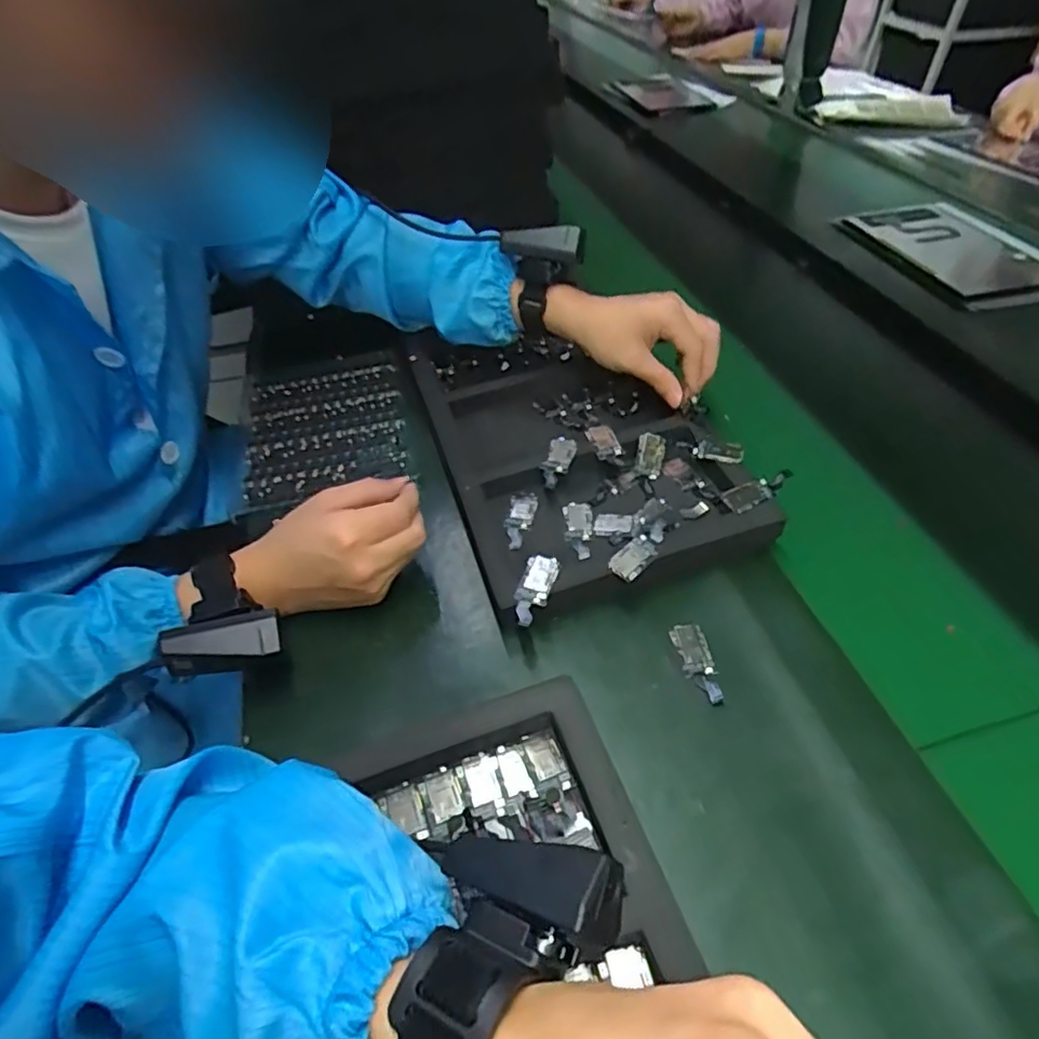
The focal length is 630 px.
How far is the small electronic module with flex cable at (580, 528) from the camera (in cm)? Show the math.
Edges: (576, 502), (582, 560)
True size ≈ 4.6 cm
Apparent size = √((582 − 576)² + (560 − 502)²) = 58 px
Distance = focal length × true size / apparent size = 630 × 4.6 / 58 = 50.0 cm
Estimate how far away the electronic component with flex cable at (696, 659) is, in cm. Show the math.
Edges: (682, 624), (715, 706)
True size ≈ 5.9 cm
Apparent size = √((715 − 682)² + (706 − 624)²) = 88 px
Distance = focal length × true size / apparent size = 630 × 5.9 / 88 = 42.2 cm
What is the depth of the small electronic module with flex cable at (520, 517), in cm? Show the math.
Edges: (527, 492), (510, 549)
True size ≈ 4.7 cm
Apparent size = √((527 − 510)² + (549 − 492)²) = 59 px
Distance = focal length × true size / apparent size = 630 × 4.7 / 59 = 50.2 cm
